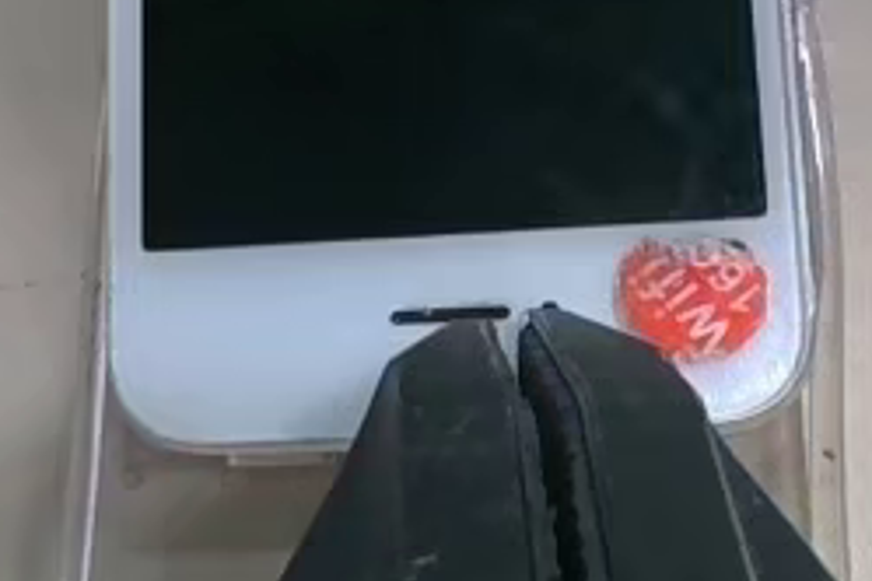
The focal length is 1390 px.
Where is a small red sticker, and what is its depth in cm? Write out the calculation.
Pixel: (688, 295)
Edge pixels: (618, 301), (765, 301)
Span in the image = 765 - 618 = 147 px
Actual span ≈ 1.1 cm
Distance = focal length · actual span / span in the image = 1390 · 1.1 / 147 = 10.4 cm
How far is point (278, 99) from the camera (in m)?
0.11
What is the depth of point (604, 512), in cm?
7.0
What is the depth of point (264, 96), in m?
0.11
